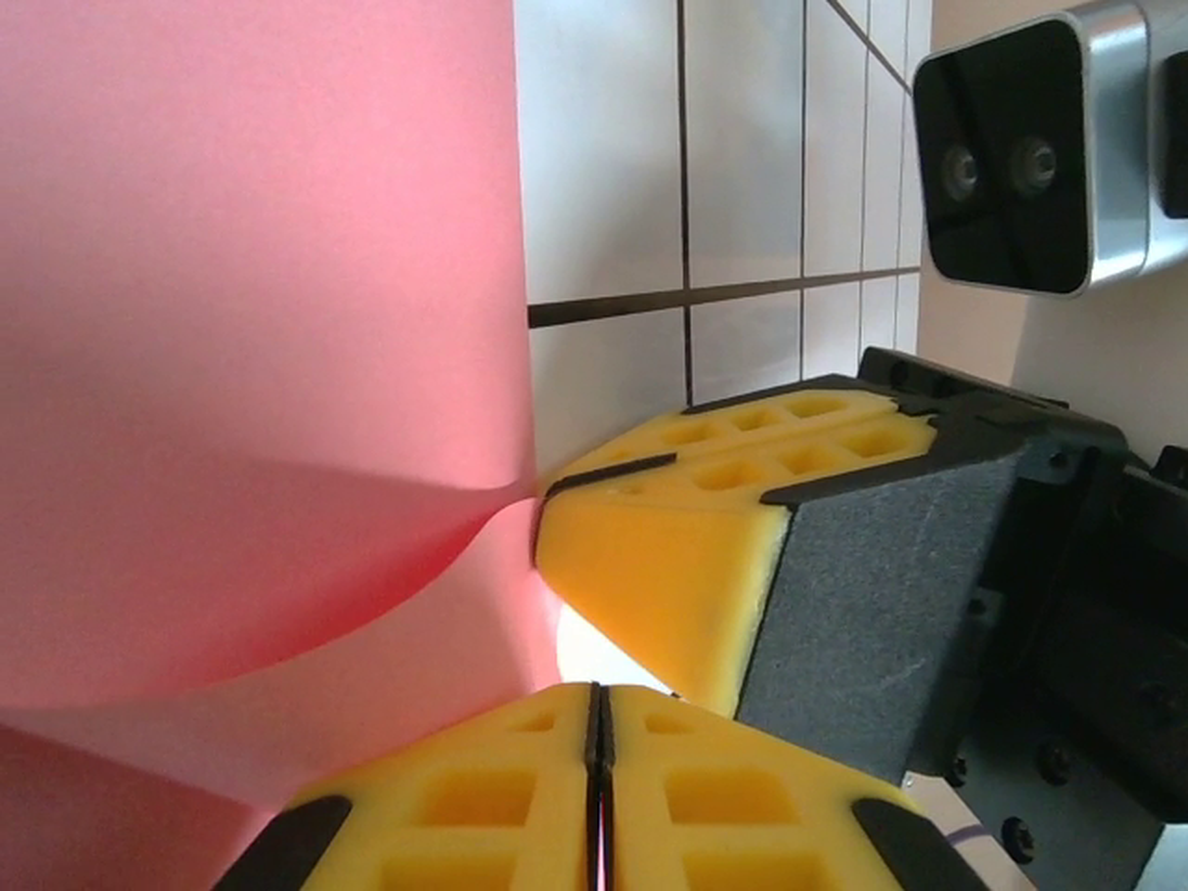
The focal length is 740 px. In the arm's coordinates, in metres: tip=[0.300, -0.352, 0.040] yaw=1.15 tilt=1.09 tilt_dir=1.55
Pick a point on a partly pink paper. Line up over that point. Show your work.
Partly pink paper: pixel (266, 398)
Going straight down, the gripper lands at: (426, 671)
Gap right in the image ~ -0.025 m
Gap up in the image ~ 0.041 m
Image right, in the arm's axes = (cos(yaw), sin(yaw)) = (cos(1.15), sin(1.15)) = (0.408, 0.913)
Image up, in the arm's axes = (-sin(yaw), cos(yaw)) = (-0.913, 0.408)
Move = gap right * image right + gap up * image up = -0.025 * (0.408, 0.913) + 0.041 * (-0.913, 0.408) = (-0.048, -0.006) m
Target = tip + move = (0.300, -0.352) + (-0.048, -0.006) = (0.252, -0.358) m
Distance to move = sqrt((-0.048)**2 + (-0.006)**2) = 0.048 m
Lined up already (within 0.02 m)? 0.048 >= 0.02, so no
